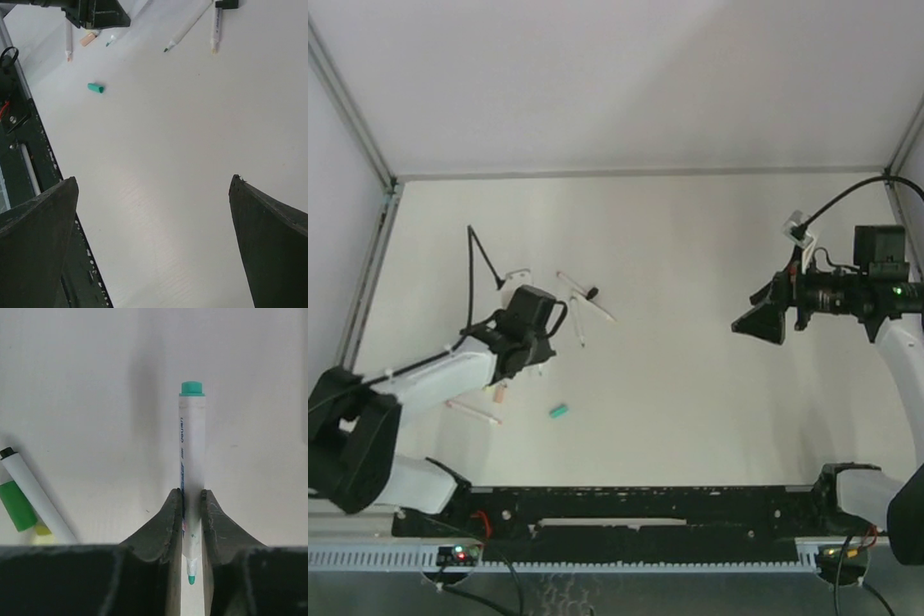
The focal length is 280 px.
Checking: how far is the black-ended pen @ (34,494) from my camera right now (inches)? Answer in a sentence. The black-ended pen @ (34,494) is at a depth of 7.0 in.
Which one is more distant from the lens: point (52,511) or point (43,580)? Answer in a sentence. As for point (52,511) and point (43,580), the farther away is point (52,511).
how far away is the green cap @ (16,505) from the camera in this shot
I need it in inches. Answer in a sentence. Looking through the camera, the green cap @ (16,505) is about 7.0 in away.
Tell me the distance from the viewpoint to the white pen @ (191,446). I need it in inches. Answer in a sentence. The distance from the camera to the white pen @ (191,446) is 5.0 in.
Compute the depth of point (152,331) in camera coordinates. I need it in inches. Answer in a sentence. Measured from the camera, point (152,331) is 6.3 in away.
